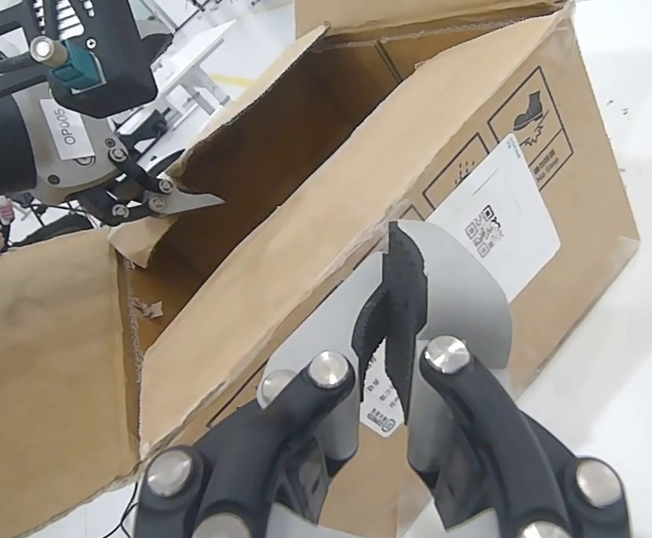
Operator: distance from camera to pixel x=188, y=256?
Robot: Approx. 36.9 cm
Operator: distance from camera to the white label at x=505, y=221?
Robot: Approx. 18.3 cm
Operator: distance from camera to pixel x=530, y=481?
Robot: Approx. 6.2 cm
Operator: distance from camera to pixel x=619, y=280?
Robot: Approx. 23.7 cm
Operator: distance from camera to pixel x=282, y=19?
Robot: Approx. 474.3 cm
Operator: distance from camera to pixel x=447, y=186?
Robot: Approx. 16.4 cm
